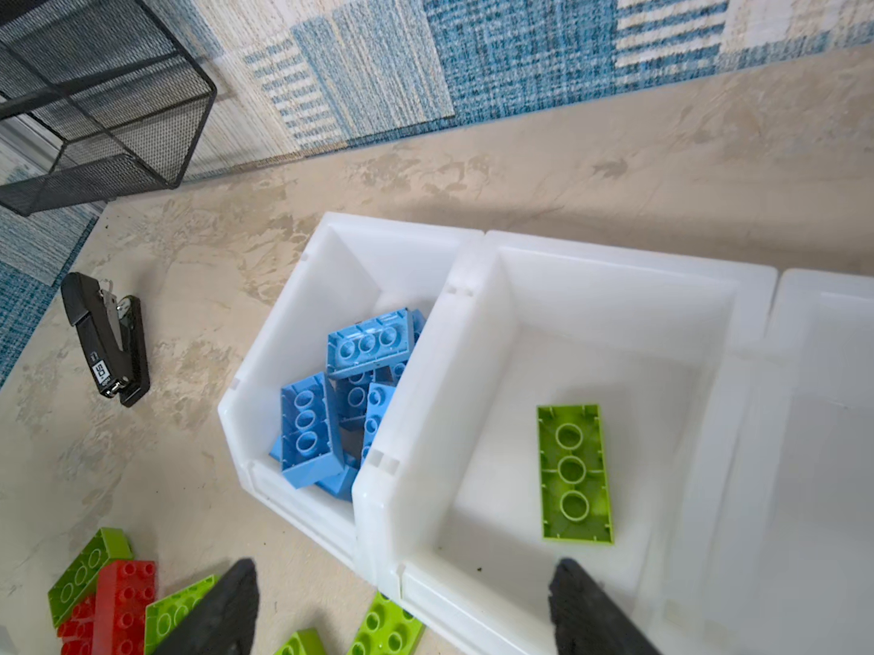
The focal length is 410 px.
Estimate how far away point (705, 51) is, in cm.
30.4
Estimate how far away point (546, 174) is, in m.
0.31
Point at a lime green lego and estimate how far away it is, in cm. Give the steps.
Pixel: (575, 479)
Endpoints: (541, 477), (606, 473)
Size in the image = sqrt((606 - 541)^2 + (477 - 473)^2) = 65 px
Actual size: about 3.1 cm
Distance = focal length * actual size / size in the image = 410 * 3.1 / 65 = 19.6 cm
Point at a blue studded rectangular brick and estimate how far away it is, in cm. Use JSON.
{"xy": [313, 448], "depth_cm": 23.5}
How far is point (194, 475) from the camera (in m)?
0.34
